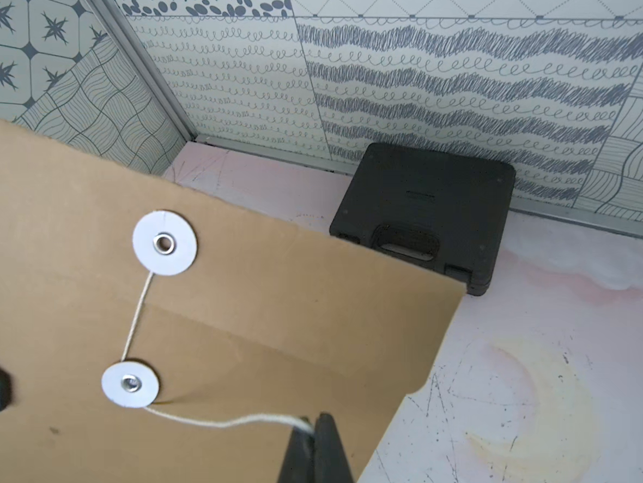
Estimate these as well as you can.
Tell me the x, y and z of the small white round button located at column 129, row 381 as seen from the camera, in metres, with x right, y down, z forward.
-0.076, 0.061, 0.156
